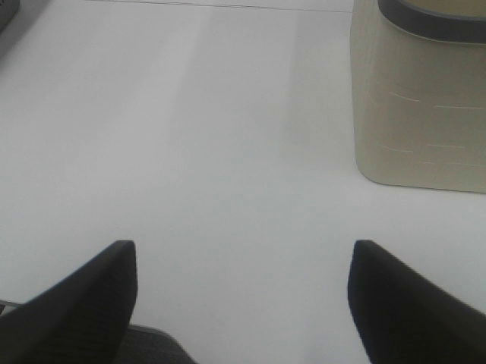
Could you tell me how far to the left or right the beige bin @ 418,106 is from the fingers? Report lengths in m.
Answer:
Best guess: 0.153 m to the right.
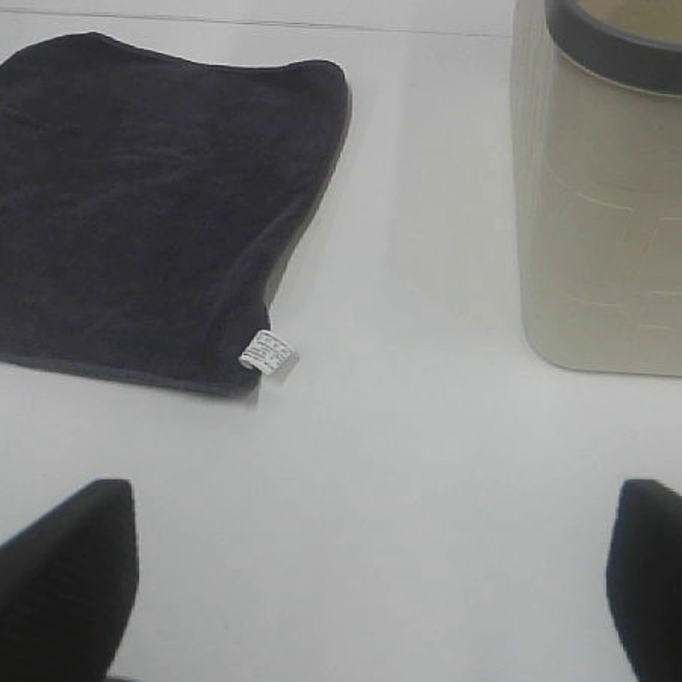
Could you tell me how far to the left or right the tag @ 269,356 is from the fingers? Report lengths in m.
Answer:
Best guess: 0.053 m to the left.
